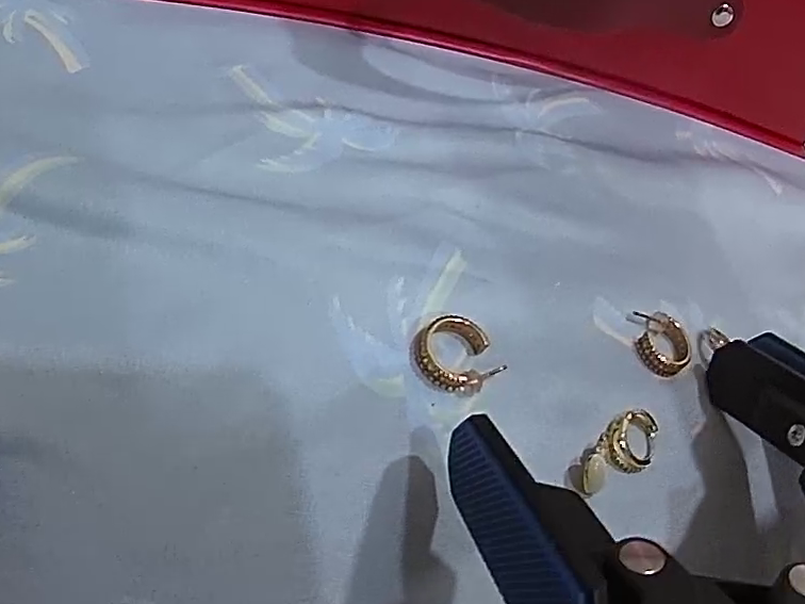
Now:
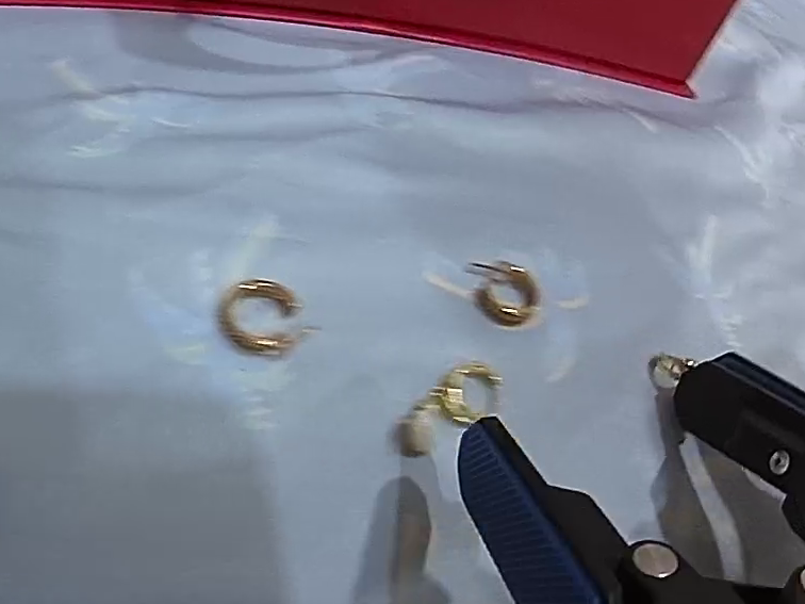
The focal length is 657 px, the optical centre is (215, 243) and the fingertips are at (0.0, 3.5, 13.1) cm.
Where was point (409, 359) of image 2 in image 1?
[581, 403]
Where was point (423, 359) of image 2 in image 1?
[593, 404]
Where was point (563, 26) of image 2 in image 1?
[704, 80]
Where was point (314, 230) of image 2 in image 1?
[495, 268]
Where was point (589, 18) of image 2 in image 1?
[728, 75]
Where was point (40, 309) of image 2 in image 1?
[238, 329]
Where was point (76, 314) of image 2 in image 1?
[275, 338]
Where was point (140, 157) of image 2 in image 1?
[329, 177]
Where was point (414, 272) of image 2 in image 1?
[585, 316]
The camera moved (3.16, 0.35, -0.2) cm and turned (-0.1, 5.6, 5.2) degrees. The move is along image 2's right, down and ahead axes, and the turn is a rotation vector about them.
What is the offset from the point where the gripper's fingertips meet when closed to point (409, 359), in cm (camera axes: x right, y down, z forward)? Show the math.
Same point in image 1: (581, 403)
Lens distortion: too large to triangulate
Estimated depth: about 14.4 cm
Right of the camera: about 4.4 cm
Down from the camera: about 2.6 cm
Offset = (right, down, depth) - fingertips = (4.4, 2.6, 14.4) - (0.0, 3.5, 13.1) = (4.4, -0.9, 1.3) cm
Is that point where the fingertips would close? maybe
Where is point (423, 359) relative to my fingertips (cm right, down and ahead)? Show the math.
Same point in image 1: (593, 404)
Lens distortion: too large to triangulate
Estimated depth: about 14.5 cm
Right of the camera: about 4.8 cm
Down from the camera: about 2.7 cm
Offset = (right, down, depth) - fingertips = (4.8, 2.7, 14.5) - (0.0, 3.5, 13.1) = (4.8, -0.8, 1.4) cm
Is that point where the fingertips would close? no
